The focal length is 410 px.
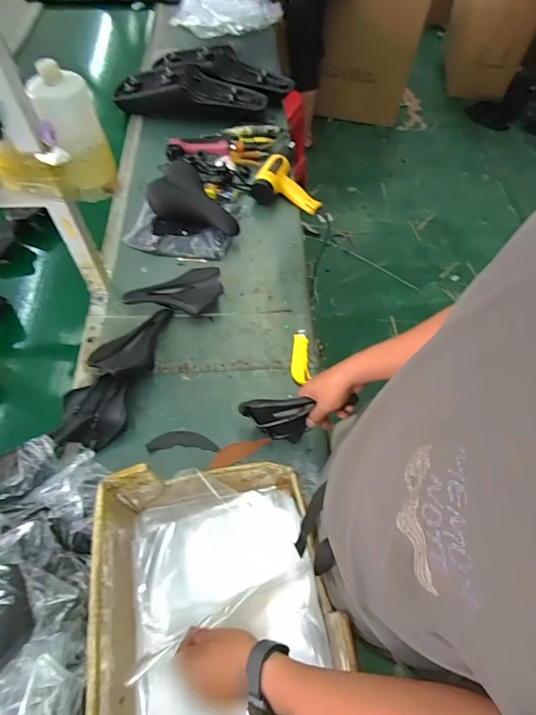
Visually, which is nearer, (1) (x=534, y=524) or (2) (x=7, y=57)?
(1) (x=534, y=524)

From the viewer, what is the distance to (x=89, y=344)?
0.927m

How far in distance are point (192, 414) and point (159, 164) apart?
826 mm

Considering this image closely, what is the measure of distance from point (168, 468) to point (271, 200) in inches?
30.79

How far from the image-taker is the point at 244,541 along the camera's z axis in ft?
2.348

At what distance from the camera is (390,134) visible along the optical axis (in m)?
2.441

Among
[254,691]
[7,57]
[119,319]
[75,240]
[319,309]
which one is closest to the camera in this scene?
[254,691]

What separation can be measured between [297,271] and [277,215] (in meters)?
0.216

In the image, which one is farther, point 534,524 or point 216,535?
point 216,535

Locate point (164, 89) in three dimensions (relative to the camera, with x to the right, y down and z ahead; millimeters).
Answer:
(-335, -868, 1317)

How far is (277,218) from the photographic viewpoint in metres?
1.162

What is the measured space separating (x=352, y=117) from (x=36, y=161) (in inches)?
92.94

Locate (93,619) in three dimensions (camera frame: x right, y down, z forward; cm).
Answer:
(-20.8, 31.2, 48.5)

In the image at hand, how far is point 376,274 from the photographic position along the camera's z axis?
1.932 metres

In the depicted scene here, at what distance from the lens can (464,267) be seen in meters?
1.938

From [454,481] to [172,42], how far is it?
82.44 inches

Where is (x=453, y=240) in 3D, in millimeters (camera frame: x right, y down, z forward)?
(928, -581, 2027)

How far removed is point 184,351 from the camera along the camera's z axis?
3.028ft

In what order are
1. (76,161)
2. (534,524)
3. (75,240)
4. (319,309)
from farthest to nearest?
(319,309) > (75,240) > (76,161) > (534,524)

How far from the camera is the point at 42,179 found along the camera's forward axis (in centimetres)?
73.2

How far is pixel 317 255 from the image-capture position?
1960mm

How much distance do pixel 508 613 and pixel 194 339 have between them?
81.7 cm

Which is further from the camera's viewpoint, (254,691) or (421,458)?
(254,691)
